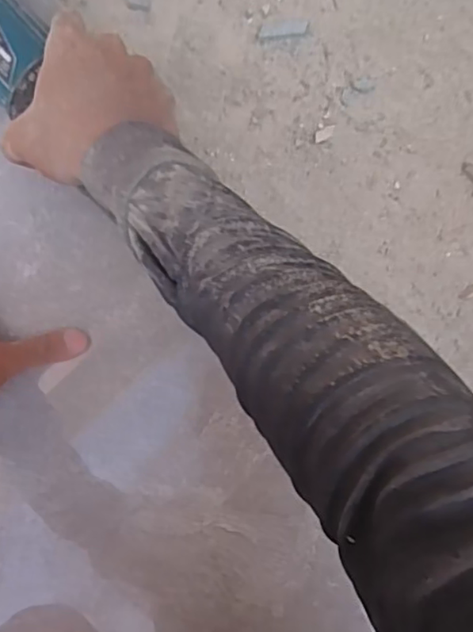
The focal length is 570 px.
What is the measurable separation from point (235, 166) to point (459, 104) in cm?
19.2

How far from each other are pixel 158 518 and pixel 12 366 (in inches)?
6.00

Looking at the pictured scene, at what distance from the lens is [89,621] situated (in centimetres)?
40.0

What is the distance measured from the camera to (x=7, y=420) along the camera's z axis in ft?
1.35

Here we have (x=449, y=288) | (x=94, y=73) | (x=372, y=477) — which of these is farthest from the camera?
(x=449, y=288)

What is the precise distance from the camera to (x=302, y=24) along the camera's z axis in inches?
20.29

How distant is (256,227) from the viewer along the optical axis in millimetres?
260

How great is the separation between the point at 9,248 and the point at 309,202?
24.9 centimetres

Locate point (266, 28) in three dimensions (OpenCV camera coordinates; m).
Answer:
(0.023, -0.239, 0.515)

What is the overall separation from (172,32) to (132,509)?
398 millimetres

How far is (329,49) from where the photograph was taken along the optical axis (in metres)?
0.52

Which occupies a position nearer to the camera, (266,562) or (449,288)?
(266,562)

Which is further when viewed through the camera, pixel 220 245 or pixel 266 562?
pixel 266 562

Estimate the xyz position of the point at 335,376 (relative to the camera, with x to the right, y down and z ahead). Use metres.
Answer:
(0.036, 0.023, 0.211)

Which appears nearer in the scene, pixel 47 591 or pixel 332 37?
pixel 47 591

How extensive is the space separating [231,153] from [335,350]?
0.33 meters

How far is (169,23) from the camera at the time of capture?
0.51m

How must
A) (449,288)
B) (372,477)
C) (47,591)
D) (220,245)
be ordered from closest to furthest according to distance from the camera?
1. (372,477)
2. (220,245)
3. (47,591)
4. (449,288)

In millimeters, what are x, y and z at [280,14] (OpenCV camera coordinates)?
(35, -249, 516)

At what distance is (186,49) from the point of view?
20.26 inches

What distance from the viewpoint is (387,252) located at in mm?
508

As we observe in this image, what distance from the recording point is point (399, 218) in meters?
0.51

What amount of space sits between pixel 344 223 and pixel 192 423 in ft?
0.73
